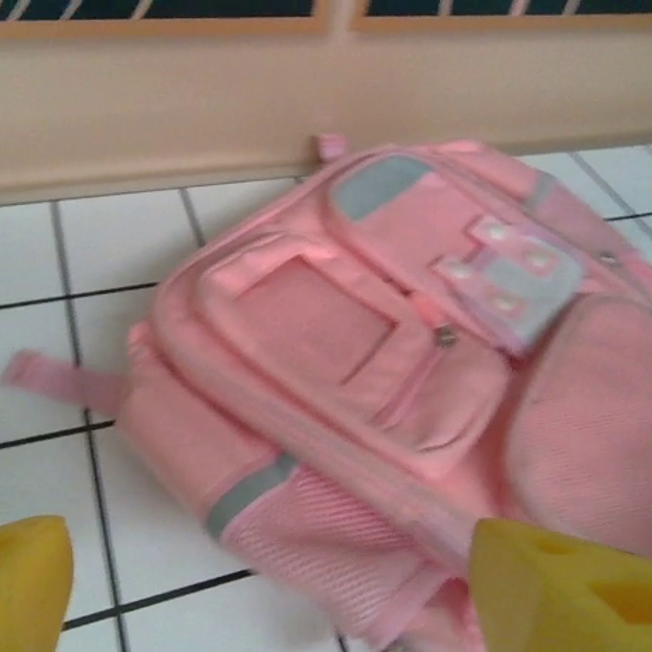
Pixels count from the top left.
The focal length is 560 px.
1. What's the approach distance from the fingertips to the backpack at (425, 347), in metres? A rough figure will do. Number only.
0.21
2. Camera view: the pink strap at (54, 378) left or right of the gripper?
left
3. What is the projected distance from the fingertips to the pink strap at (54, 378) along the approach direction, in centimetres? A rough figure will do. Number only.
22
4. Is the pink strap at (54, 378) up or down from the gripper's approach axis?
down
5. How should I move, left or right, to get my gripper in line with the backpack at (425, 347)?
right
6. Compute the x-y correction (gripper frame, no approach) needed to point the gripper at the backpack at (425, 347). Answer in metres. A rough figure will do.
0.09 right / 0.07 down
